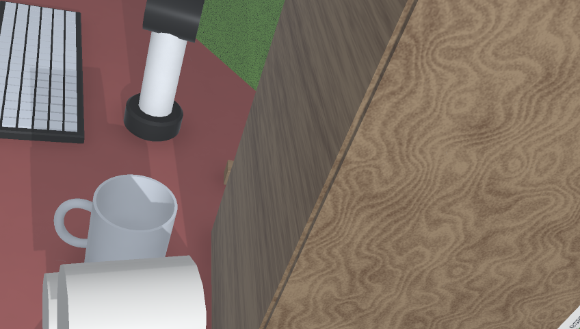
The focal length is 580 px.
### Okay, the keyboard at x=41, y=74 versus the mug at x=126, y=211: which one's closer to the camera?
It's the mug.

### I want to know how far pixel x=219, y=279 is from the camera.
Approximately 25.2 inches.

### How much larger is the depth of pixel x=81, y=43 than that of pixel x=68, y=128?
Just about 7.1 inches.

